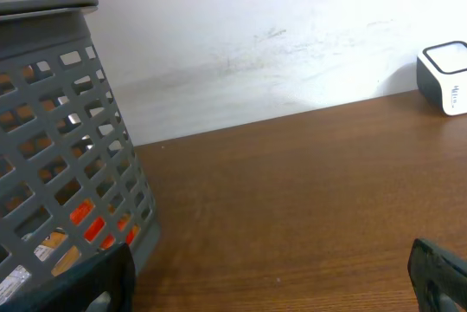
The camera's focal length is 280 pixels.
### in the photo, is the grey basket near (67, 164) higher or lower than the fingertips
higher

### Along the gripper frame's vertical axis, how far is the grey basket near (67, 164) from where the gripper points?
4.0cm down

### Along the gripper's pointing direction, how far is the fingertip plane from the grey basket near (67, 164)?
14.3cm

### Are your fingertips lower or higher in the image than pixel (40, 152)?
lower

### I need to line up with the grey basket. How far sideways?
17.8cm to the left

